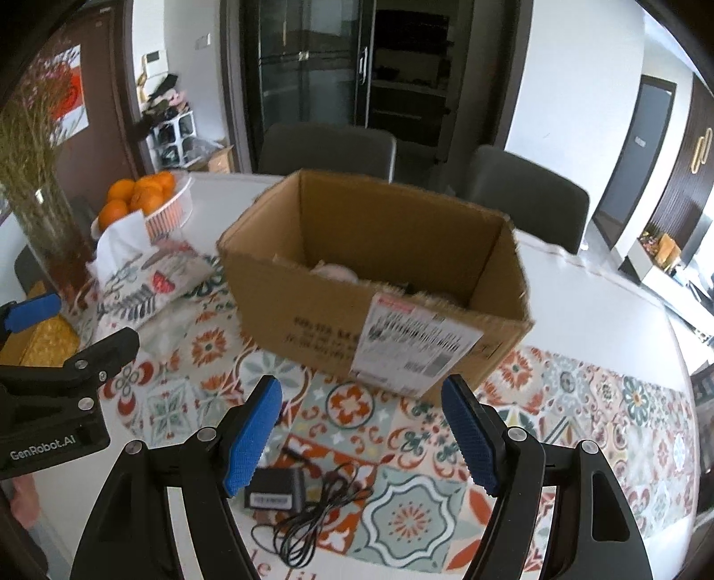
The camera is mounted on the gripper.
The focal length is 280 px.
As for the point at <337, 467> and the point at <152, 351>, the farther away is the point at <152, 351>.
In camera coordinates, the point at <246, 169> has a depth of 159 centimeters.
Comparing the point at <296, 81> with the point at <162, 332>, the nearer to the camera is the point at <162, 332>.
